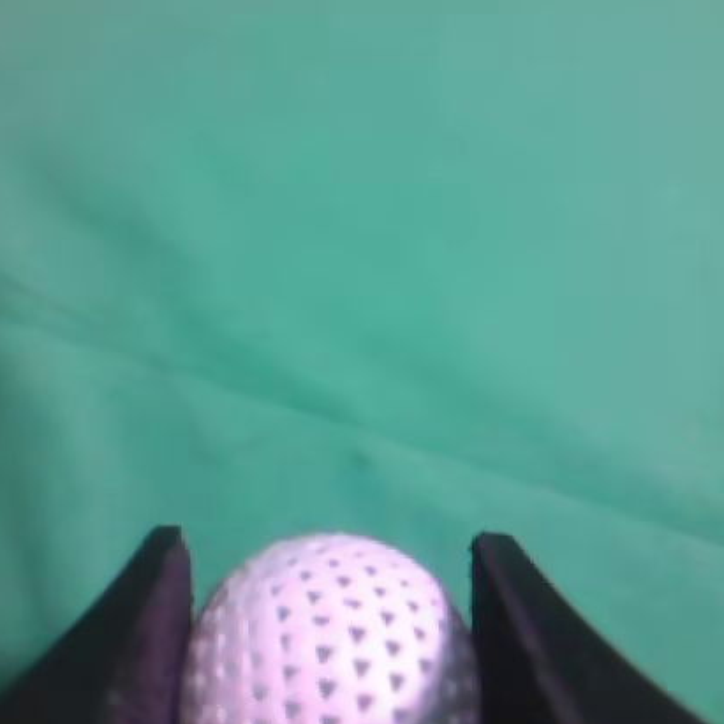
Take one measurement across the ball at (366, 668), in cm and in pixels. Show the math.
Physical span ~ 3.4 cm
Endpoints: (187, 668), (474, 668)
Span in the image = 474 - 187 = 287 px
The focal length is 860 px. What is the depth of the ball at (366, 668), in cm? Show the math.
Distance = focal length * physical span / span in the image = 860 * 3.4 / 287 = 10.2 cm
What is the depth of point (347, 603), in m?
0.102
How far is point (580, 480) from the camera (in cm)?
24.9
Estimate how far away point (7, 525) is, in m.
0.228
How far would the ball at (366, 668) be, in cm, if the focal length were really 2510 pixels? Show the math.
Distance = focal length * physical span / span in the image = 2510 * 3.4 / 287 = 29.7 cm
